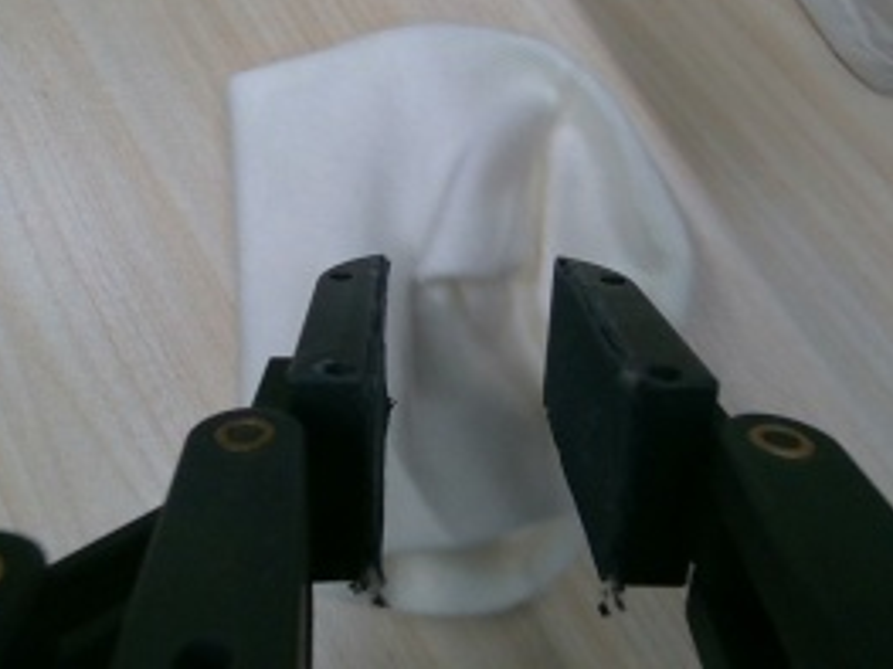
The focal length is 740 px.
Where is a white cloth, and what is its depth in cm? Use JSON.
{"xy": [439, 151], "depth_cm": 11.7}
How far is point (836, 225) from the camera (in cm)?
13.8
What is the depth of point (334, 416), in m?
0.07
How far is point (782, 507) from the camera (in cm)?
5.8
